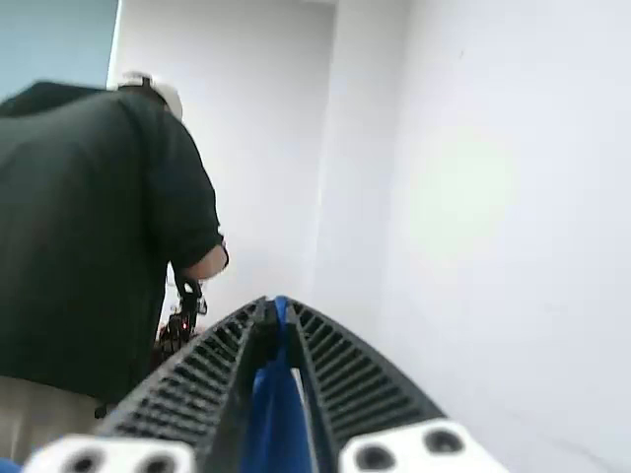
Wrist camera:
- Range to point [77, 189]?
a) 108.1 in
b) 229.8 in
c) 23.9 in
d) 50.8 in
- c
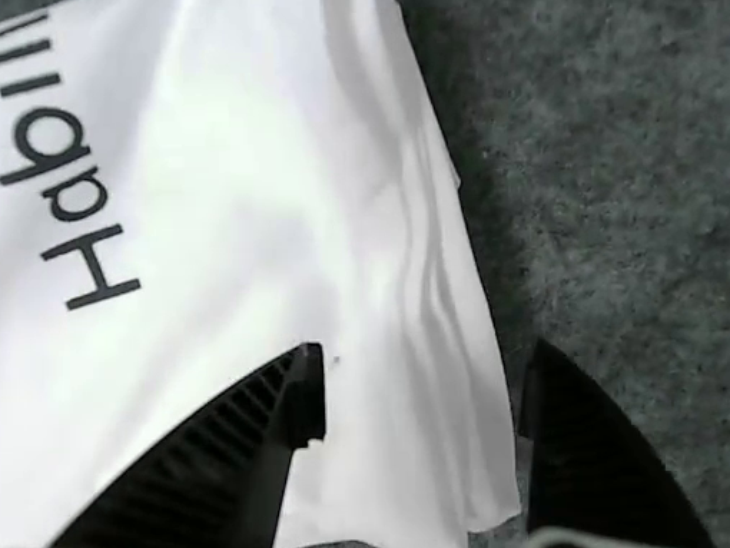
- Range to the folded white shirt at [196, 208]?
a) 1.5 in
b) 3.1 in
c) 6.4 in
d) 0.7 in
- c
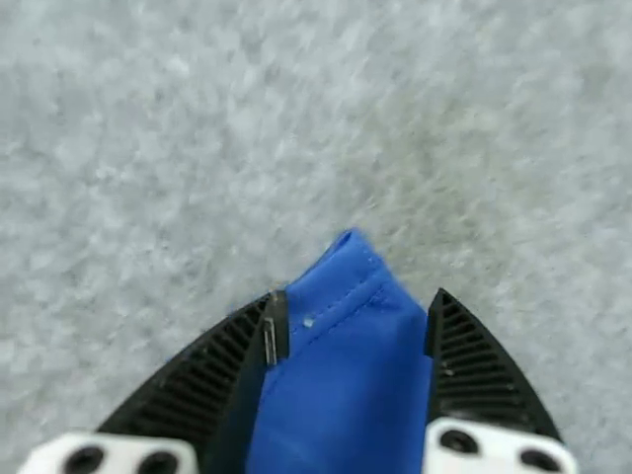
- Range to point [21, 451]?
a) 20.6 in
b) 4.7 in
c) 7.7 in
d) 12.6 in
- b
